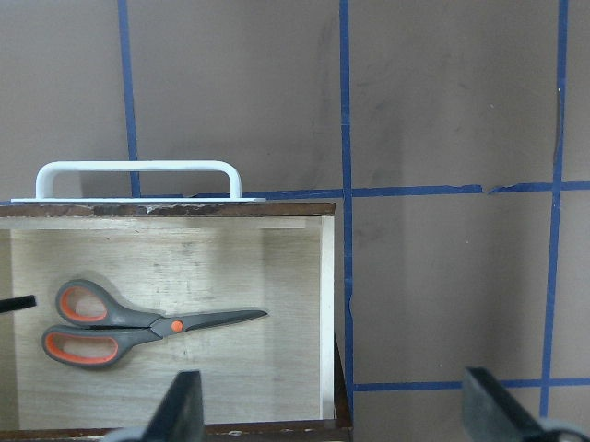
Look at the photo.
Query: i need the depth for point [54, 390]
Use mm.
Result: Approximately 395 millimetres
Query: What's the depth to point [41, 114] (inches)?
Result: Approximately 19.2 inches
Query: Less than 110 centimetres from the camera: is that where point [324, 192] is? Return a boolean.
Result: True
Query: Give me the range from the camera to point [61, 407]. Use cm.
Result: Approximately 39.5 centimetres
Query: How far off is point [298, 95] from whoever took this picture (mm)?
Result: Approximately 480 millimetres
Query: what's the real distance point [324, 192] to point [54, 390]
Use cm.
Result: Approximately 33.5 centimetres
